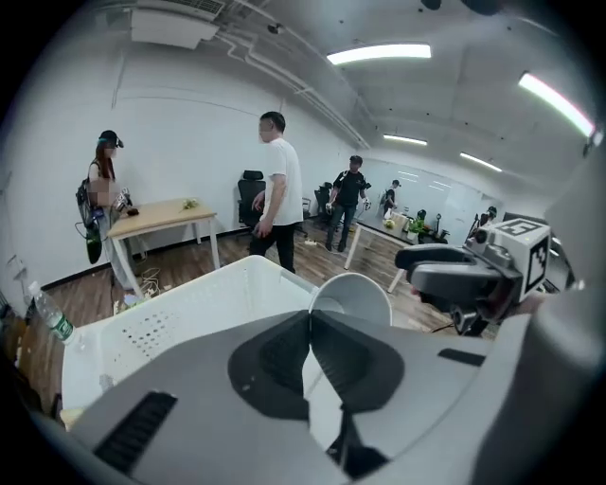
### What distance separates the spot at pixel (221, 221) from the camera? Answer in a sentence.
The distance from the camera to the spot at pixel (221, 221) is 2.237 m.

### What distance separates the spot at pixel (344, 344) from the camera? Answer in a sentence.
The distance from the camera to the spot at pixel (344, 344) is 0.066 m.

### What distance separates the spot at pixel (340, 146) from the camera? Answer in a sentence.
The distance from the camera to the spot at pixel (340, 146) is 3.946 m.

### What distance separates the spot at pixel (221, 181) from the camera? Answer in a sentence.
The distance from the camera to the spot at pixel (221, 181) is 1.985 m.

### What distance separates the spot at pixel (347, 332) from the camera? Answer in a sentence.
The distance from the camera to the spot at pixel (347, 332) is 0.066 m.

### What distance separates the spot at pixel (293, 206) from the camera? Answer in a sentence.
The distance from the camera to the spot at pixel (293, 206) is 1.128 m.

